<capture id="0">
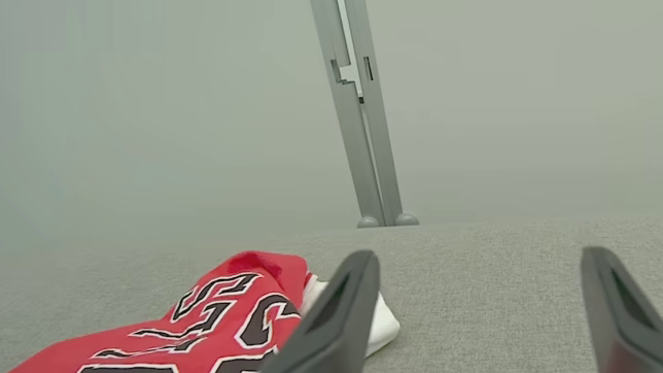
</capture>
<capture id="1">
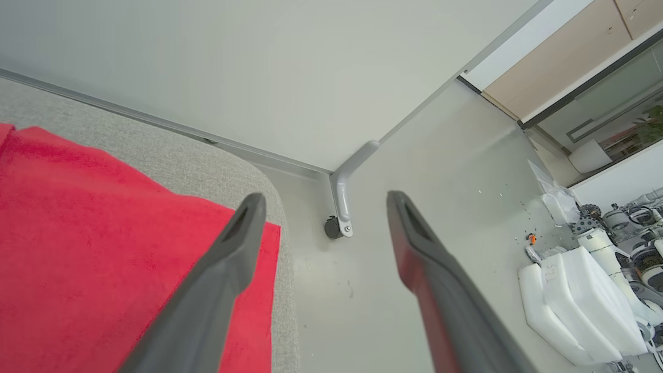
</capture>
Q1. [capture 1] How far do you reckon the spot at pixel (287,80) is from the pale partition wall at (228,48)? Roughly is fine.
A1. approximately 131 mm

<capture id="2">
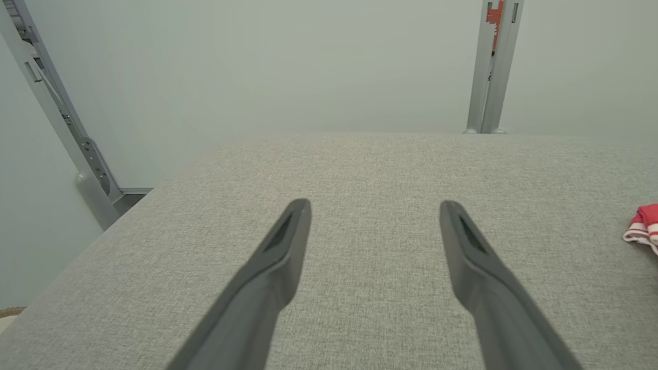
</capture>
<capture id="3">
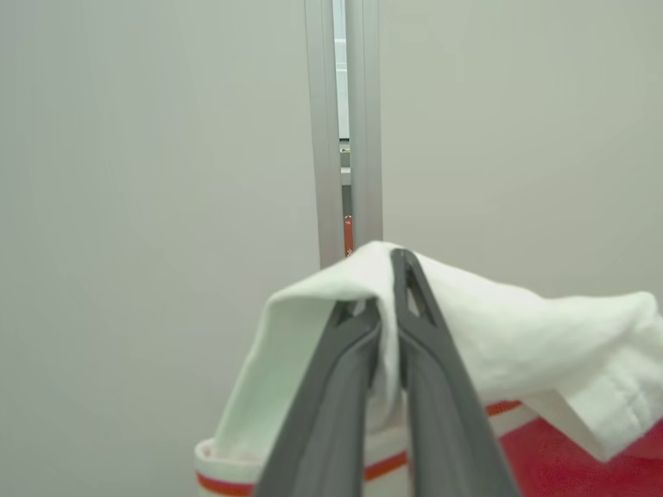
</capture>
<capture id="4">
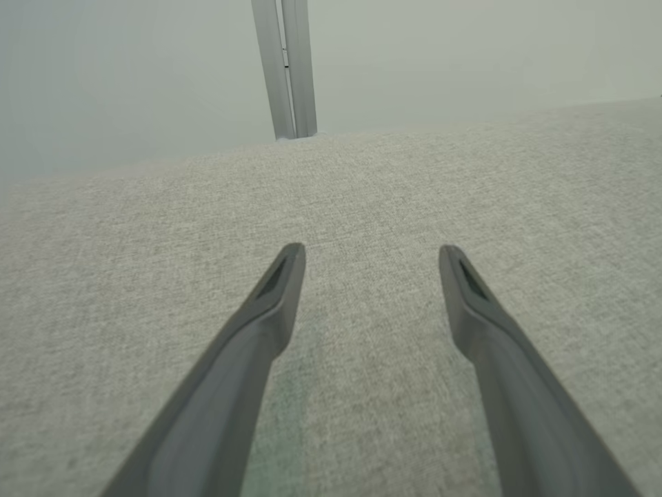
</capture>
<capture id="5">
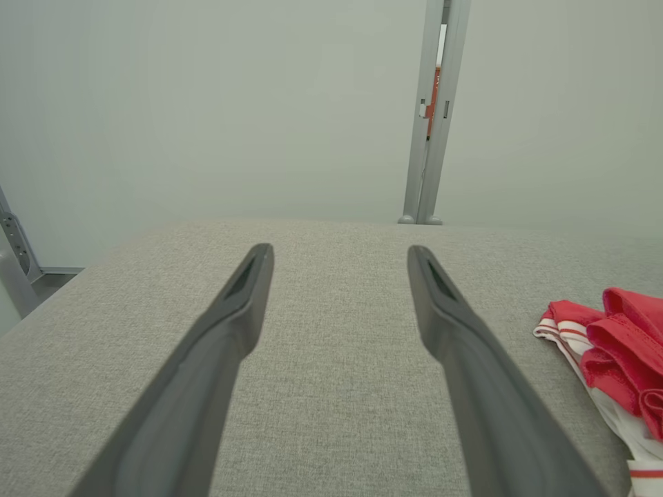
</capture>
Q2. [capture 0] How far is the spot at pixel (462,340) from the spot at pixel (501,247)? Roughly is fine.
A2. approximately 137 mm

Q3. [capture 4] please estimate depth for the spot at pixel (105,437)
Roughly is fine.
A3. approximately 94 mm

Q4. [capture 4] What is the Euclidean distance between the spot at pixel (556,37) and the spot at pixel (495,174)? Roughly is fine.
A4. approximately 659 mm

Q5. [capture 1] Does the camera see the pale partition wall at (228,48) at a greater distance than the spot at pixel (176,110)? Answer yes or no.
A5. no

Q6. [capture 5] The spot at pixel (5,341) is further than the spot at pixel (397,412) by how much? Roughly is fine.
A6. approximately 74 mm

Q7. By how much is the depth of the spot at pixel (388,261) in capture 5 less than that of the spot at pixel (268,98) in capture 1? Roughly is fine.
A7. 278 mm

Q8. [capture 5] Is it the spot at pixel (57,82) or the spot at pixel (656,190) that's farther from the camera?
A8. the spot at pixel (656,190)

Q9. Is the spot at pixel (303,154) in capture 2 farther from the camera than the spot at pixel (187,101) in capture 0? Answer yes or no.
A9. no

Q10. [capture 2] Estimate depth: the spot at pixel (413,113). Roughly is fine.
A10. approximately 744 mm

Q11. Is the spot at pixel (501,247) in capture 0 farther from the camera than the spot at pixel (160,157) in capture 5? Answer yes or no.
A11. no

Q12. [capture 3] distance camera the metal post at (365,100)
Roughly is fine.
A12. approximately 507 mm

